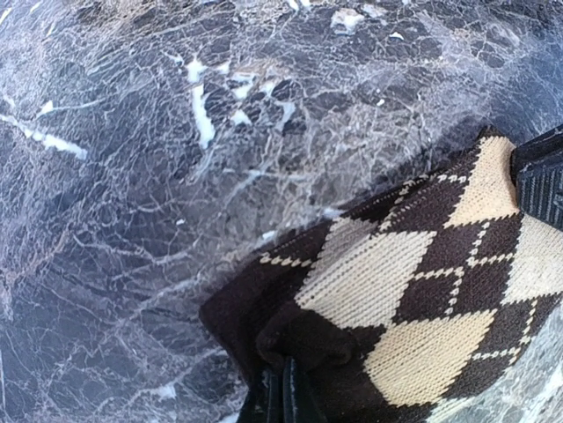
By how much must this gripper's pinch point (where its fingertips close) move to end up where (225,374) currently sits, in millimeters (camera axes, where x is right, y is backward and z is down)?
(-20, -9, 7)

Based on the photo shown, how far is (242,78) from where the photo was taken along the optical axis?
10.7cm

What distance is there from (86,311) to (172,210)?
0.191 feet

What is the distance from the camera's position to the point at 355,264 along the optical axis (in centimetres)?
8.8

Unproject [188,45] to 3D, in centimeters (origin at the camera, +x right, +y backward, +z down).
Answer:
(-3.6, -11.0, -7.0)

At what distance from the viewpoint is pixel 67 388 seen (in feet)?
0.33

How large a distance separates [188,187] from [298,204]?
0.04 m

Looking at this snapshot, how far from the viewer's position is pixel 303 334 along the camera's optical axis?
8.8 centimetres

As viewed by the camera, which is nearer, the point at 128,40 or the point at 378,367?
the point at 378,367

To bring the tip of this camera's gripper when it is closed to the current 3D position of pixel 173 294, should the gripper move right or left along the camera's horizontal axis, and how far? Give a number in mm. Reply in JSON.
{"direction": "left", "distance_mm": 38}

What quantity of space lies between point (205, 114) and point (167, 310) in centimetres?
7.4

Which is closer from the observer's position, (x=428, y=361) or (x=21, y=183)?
(x=428, y=361)

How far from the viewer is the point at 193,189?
0.10 metres

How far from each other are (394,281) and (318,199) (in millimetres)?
37

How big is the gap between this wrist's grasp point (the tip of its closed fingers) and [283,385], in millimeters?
19

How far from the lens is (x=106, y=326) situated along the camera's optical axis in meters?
0.10

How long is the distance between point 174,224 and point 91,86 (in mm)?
77

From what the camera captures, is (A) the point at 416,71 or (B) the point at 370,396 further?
(A) the point at 416,71

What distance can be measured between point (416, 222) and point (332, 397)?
6.2cm

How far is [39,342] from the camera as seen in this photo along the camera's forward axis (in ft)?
0.34

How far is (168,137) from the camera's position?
0.351ft

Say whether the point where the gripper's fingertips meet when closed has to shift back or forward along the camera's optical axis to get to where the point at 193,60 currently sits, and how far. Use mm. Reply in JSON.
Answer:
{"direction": "forward", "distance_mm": 19}

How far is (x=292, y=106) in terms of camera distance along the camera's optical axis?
106mm

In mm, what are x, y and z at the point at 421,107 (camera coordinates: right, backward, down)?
(57, -103, -41)

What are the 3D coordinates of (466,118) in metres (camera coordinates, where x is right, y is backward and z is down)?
(0.078, -0.102, -0.038)
